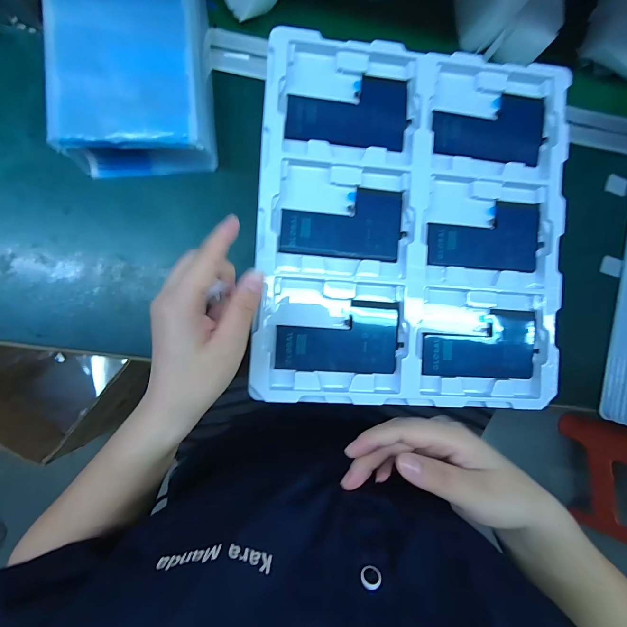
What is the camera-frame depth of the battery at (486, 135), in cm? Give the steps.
Edge pixels: (433, 119), (542, 134)
Real span across the line of sight ≈ 10.5 cm
Span in pixels = √((542 - 433)² + (134 - 119)²) = 110 px
Focal length ≈ 320 px
Distance from the camera = focal length · real span / span in pixels = 320 · 10.5 / 110 = 30.5 cm
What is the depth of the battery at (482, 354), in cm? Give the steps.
Edge pixels: (422, 342), (534, 345)
Real span across the line of sight ≈ 10.5 cm
Span in pixels = √((534 - 422)² + (345 - 342)²) = 112 px
Distance from the camera = focal length · real span / span in pixels = 320 · 10.5 / 112 = 30.0 cm
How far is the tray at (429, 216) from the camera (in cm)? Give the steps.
Edge pixels: (398, 43), (398, 404)
Real span across the line of sight ≈ 33.0 cm
Span in pixels = 404 - 43 = 361 px
Distance from the camera = focal length · real span / span in pixels = 320 · 33.0 / 361 = 29.3 cm
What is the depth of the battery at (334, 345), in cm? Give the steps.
Edge pixels: (276, 332), (398, 337)
Real span across the line of sight ≈ 11.0 cm
Span in pixels = √((398 - 276)² + (337 - 332)²) = 122 px
Distance from the camera = focal length · real span / span in pixels = 320 · 11.0 / 122 = 28.9 cm
